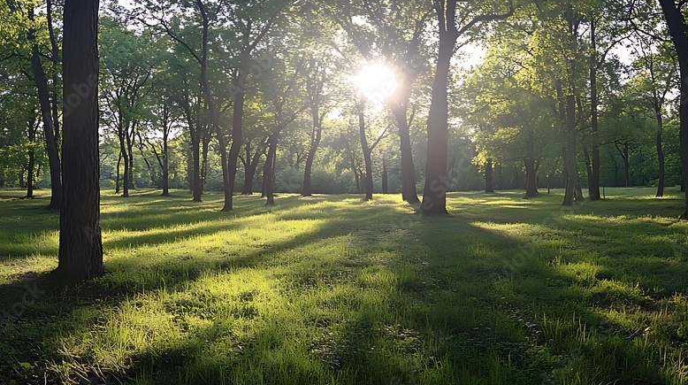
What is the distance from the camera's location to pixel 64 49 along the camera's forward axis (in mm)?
7679

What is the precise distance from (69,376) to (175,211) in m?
19.5

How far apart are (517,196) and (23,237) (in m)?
39.3

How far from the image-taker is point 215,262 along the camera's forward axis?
950 cm

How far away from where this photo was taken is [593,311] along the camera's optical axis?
608cm

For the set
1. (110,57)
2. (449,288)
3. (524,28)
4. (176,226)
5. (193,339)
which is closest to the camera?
(193,339)

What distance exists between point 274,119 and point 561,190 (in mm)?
37192

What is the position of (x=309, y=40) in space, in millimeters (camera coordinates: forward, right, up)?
(26089, -1902, 8454)

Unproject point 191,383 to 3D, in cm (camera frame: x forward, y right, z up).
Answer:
(433, -139, -174)

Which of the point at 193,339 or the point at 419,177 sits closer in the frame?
the point at 193,339

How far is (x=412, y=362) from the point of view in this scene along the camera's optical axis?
15.0ft

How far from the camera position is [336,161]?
71.3 m

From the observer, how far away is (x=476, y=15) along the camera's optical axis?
21.2 metres

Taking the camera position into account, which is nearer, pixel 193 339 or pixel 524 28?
pixel 193 339

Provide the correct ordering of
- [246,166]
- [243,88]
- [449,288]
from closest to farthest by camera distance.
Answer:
[449,288], [243,88], [246,166]

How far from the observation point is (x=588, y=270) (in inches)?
326

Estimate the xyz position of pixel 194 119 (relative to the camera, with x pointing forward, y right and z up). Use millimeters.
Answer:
(42016, -13464, 6598)

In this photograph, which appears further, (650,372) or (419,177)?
(419,177)

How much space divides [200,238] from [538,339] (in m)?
9.52

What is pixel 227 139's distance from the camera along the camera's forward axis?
146 ft

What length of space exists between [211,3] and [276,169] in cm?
5073

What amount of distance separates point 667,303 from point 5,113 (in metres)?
50.6

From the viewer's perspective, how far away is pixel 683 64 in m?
16.2
